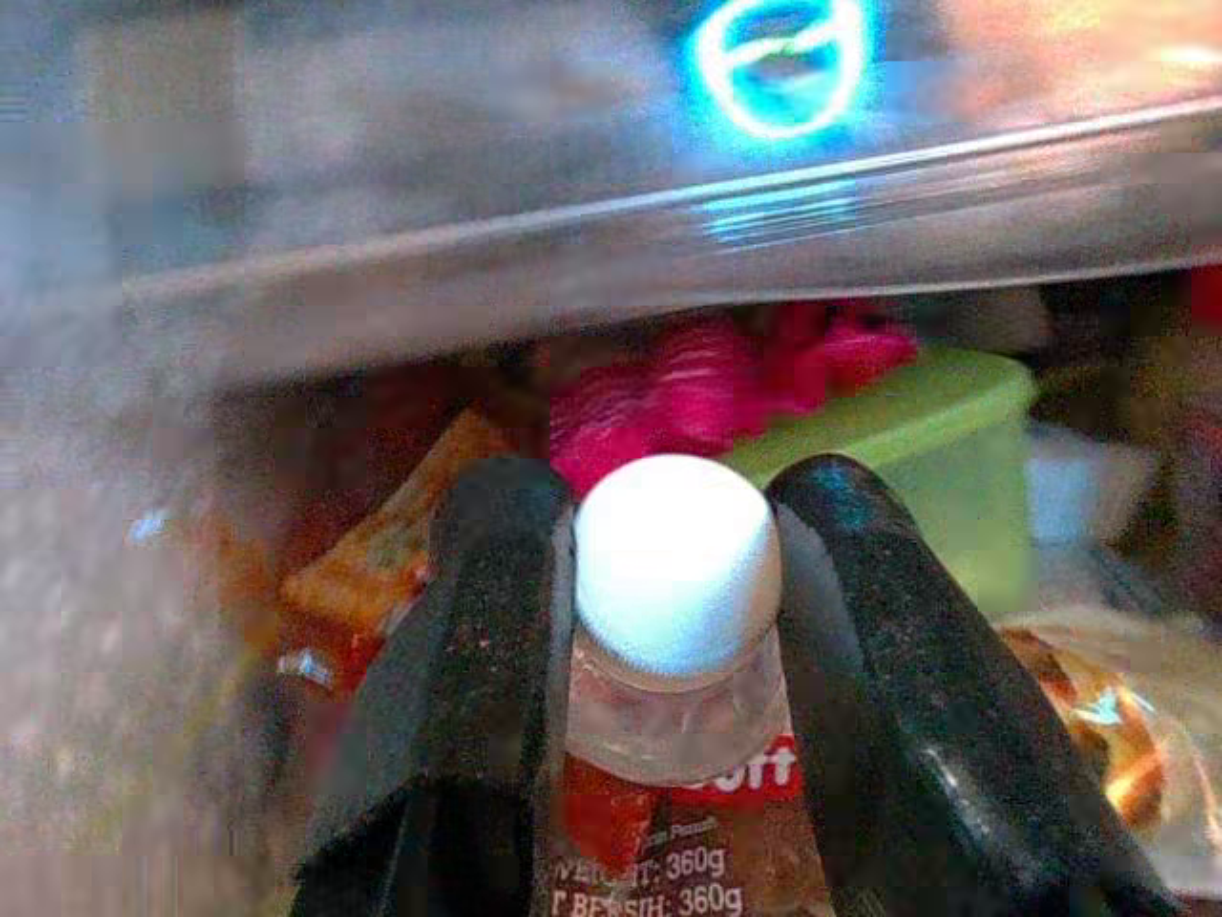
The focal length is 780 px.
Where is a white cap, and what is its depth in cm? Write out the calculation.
Pixel: (676, 533)
Opposite edges: (675, 455), (681, 688)
Span in the image = sqrt((681 - 675)^2 + (688 - 455)^2) = 233 px
True span: about 2.8 cm
Distance = focal length * true span / span in the image = 780 * 2.8 / 233 = 9.4 cm
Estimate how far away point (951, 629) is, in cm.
6.5
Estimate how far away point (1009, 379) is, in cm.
21.4
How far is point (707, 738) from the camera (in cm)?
10.5
